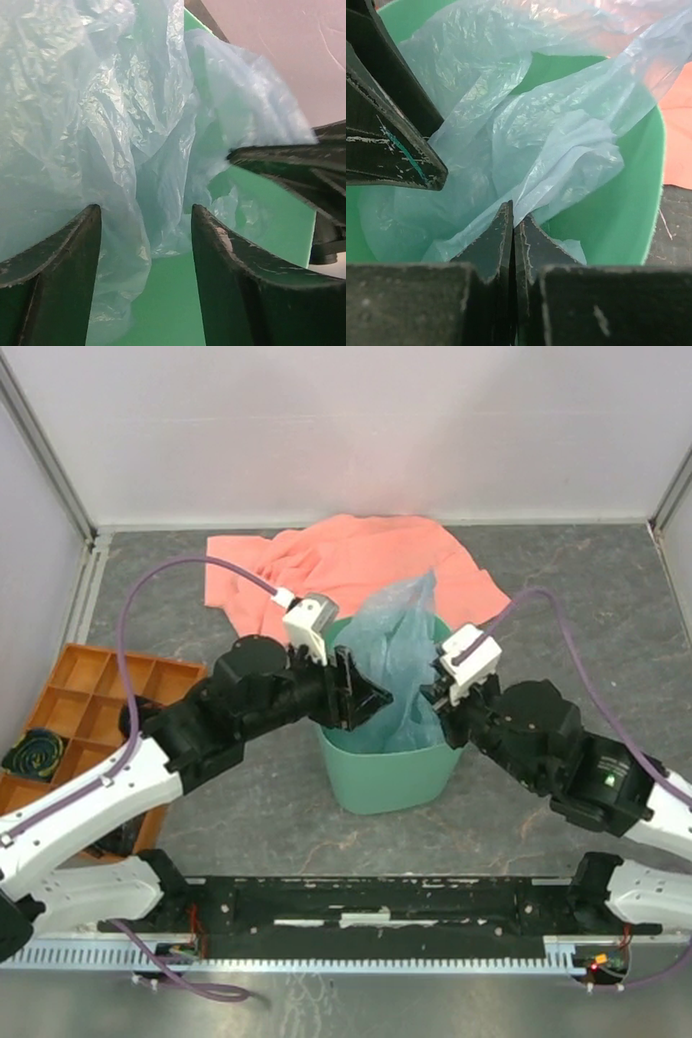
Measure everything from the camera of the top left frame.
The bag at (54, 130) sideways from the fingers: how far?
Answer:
left 3.8 cm
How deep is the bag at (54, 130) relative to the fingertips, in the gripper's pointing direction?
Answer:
approx. 1.9 cm
